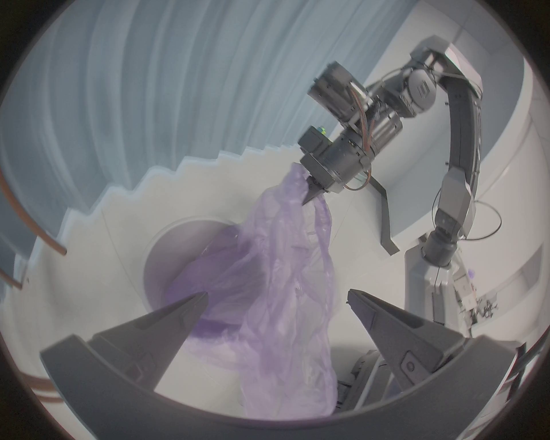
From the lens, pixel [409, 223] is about 834 millimetres away.
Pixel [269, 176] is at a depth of 878 millimetres.
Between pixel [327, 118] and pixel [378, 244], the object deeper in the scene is pixel [327, 118].
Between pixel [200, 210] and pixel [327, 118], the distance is 1477 millimetres.
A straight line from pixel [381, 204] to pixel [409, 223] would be 742 millimetres long.
